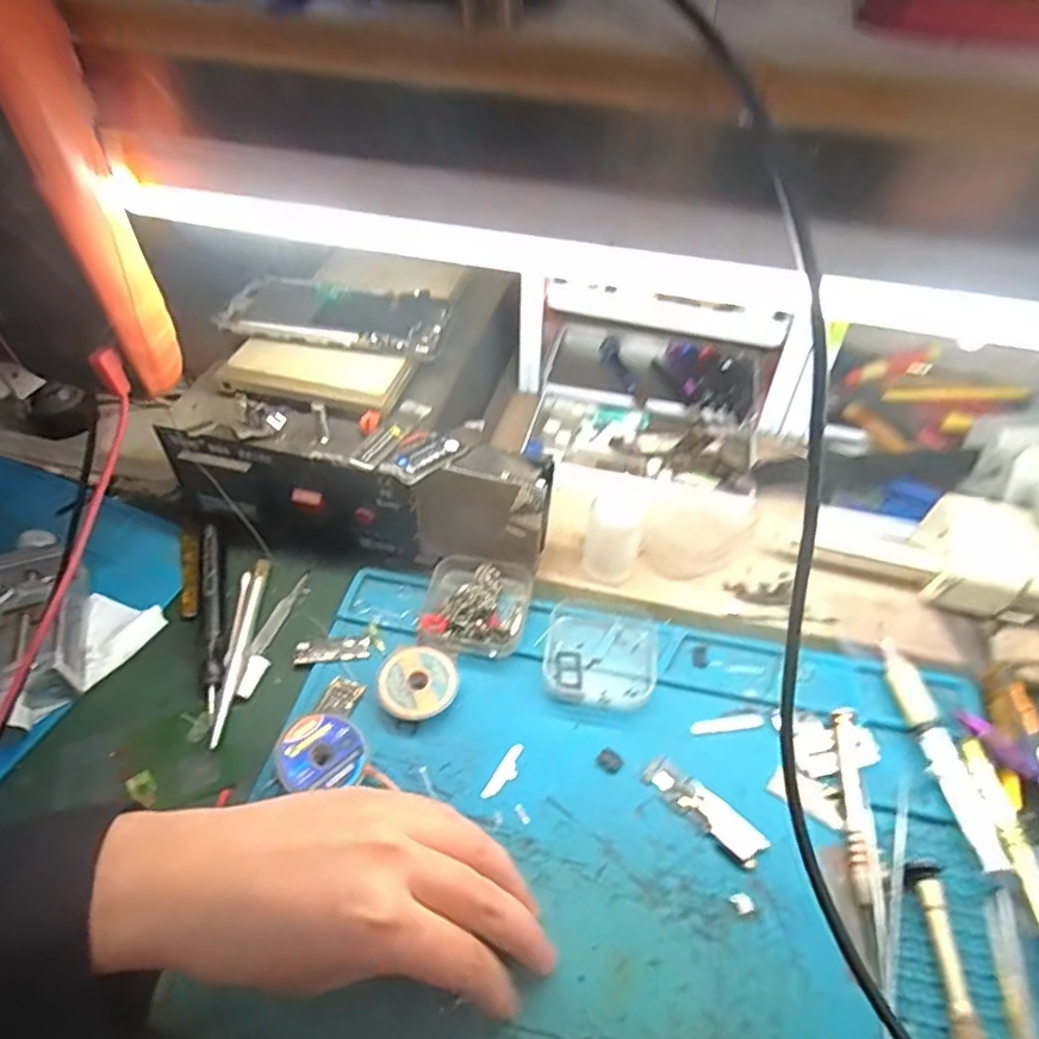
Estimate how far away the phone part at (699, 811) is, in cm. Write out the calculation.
Endpoints: (651, 763), (758, 855)
Real size ≈ 7.2 cm
Size in the image = √((758 − 651)² + (855 − 763)²) = 141 px
Focal length ≈ 670 px
Distance from the camera = focal length × real size ÷ size in the image = 670 × 7.2 ÷ 141 = 34.2 cm
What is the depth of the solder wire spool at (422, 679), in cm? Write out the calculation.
Endpoints: (376, 684), (459, 684)
Real size ≈ 4.7 cm
Size in the image = 459 − 376 = 83 px
Distance from the camera = focal length × real size ÷ size in the image = 670 × 4.7 ÷ 83 = 37.9 cm
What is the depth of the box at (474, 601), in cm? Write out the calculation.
Endpoints: (423, 599), (527, 615)
Real size ≈ 6.5 cm
Size in the image = √((527 − 423)² + (615 − 599)²) = 105 px
Distance from the camera = focal length × real size ÷ size in the image = 670 × 6.5 ÷ 105 = 41.5 cm
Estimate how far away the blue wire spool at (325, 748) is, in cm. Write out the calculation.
Endpoints: (272, 754), (367, 754)
Real size ≈ 4.9 cm
Size in the image = 367 − 272 = 95 px
Distance from the camera = focal length × real size ÷ size in the image = 670 × 4.9 ÷ 95 = 34.6 cm
